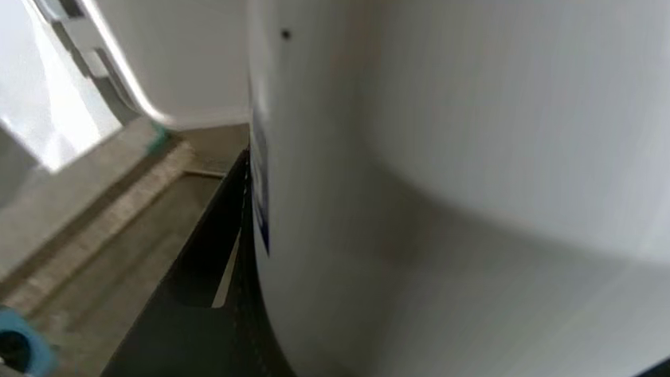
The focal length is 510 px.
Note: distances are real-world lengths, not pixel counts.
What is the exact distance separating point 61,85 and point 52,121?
25 millimetres

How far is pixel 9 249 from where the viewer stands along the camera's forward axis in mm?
696

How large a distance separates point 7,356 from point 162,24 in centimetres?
55.8

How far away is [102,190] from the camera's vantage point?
82.3cm

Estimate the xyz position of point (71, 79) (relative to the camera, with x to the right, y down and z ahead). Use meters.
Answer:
(-0.178, -0.074, 0.344)

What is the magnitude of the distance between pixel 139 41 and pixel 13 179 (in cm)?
12.2

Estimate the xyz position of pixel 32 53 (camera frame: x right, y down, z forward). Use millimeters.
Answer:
(-193, -85, 323)

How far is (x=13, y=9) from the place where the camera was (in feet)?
1.02

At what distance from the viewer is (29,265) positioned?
28.26 inches

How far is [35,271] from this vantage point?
724 millimetres

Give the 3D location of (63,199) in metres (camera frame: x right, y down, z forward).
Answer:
(-0.408, 0.017, 0.764)

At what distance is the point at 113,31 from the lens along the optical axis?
1.037ft

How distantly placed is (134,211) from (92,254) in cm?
10.0

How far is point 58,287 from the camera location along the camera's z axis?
2.451ft

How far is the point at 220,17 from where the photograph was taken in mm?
286

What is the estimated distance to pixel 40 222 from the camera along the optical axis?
734 mm
